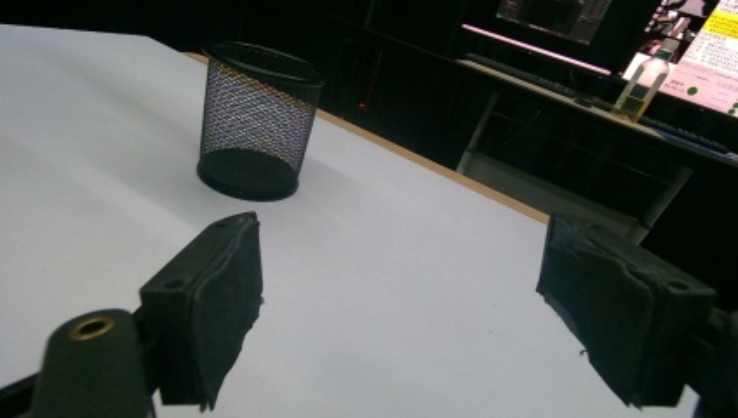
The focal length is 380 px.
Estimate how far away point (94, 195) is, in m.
0.241
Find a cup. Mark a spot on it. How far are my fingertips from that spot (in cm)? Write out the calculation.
Where the fingertips would meet: at (398, 230), depth ≈ 11.2 cm
Cup: at (265, 84), depth ≈ 25.0 cm
Ahead = object depth - fingertip depth = 25.0 - 11.2 = 13.8 cm
Right of the fingertips ≈ -7.7 cm
Down from the fingertips ≈ -8.9 cm
Total distance = √(ahead² + right² + down²) = √(13.8² + (-7.7)² + (-8.9)²) = 18.1 cm
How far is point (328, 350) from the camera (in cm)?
19.2
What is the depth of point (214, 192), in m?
0.287
